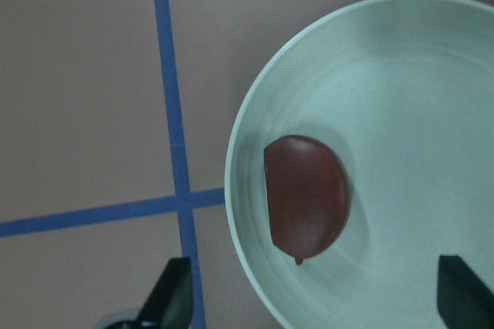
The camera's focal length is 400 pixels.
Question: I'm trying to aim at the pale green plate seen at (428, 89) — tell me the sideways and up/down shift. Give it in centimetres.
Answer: 7.2cm right, 6.8cm up

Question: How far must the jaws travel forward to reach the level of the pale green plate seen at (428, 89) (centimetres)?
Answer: 7.6cm

